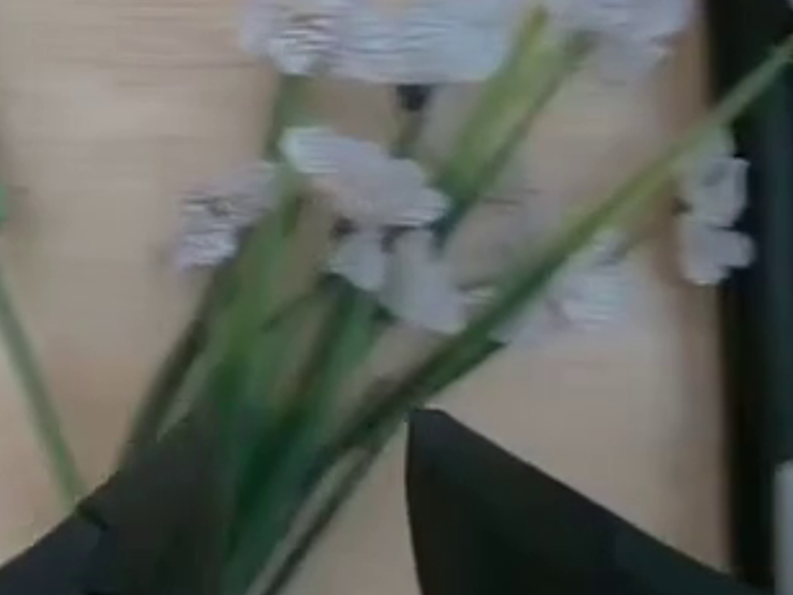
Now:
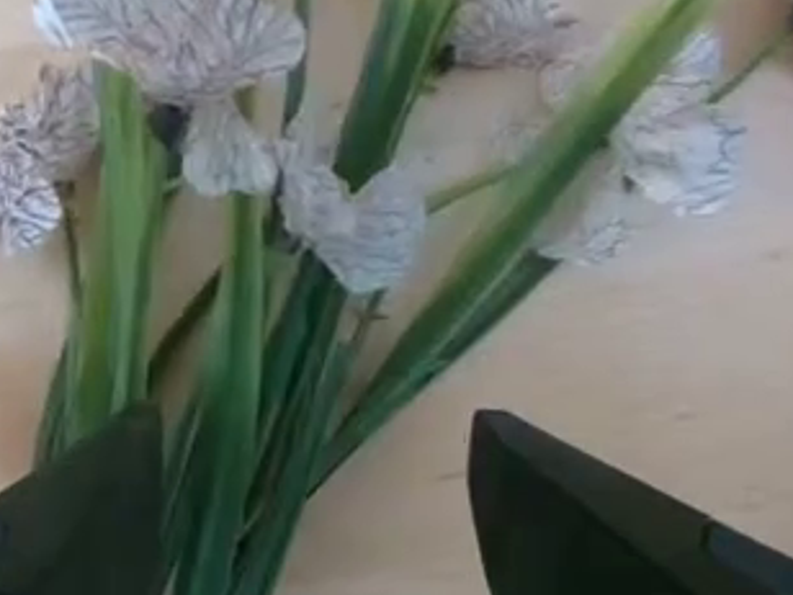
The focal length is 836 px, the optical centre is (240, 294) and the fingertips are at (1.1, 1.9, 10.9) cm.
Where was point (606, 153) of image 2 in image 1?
[544, 278]
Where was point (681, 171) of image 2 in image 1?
[586, 301]
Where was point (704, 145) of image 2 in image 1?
[600, 287]
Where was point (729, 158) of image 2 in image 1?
[613, 299]
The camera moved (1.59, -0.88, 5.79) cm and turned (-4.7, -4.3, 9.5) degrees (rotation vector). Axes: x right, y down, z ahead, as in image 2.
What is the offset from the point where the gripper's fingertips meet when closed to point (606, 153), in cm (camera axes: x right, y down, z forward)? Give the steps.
Same point in image 1: (544, 278)
Lens distortion: small
With the camera's turn undone = (544, 278) rotated by (4.7, 4.3, -9.5) degrees = (607, 150)
Shift in y = 150 − 153 = -3 px, too small to triangulate
Estimated depth ≈ 12.7 cm
Right of the camera = (x − centre x) × depth ÷ focal length = (606 − 240) × 12.7 ÷ 836 = 5.6 cm
Down from the camera = (y − centre y) × depth ÷ focal length = (153 − 294) × 12.7 ÷ 836 = -2.1 cm
Offset = (right, down, depth) − fingertips = (5.6, -2.1, 12.7) − (1.1, 1.9, 10.9) = (4.5, -4.0, 1.8) cm
Between the fingers? no
